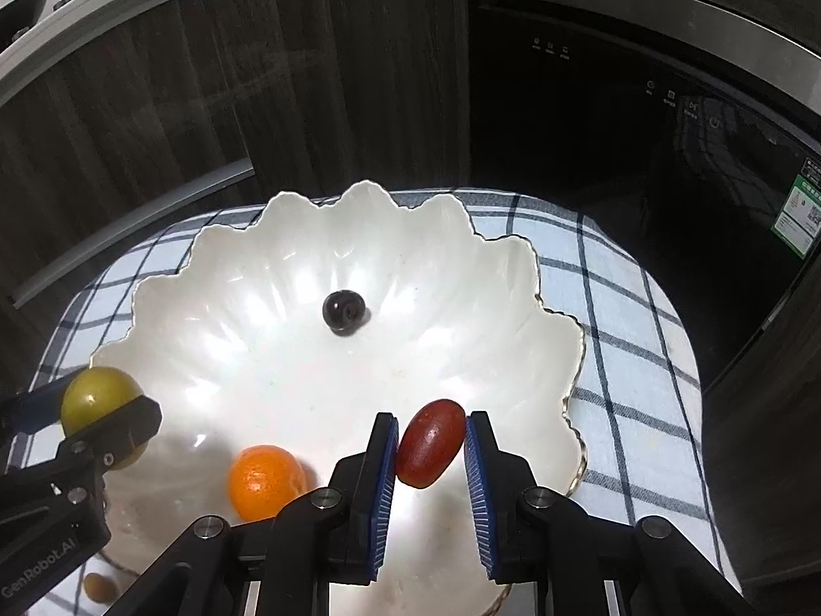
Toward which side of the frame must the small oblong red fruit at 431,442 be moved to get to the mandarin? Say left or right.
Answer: Left.
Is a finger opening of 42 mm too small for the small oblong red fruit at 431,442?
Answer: No.
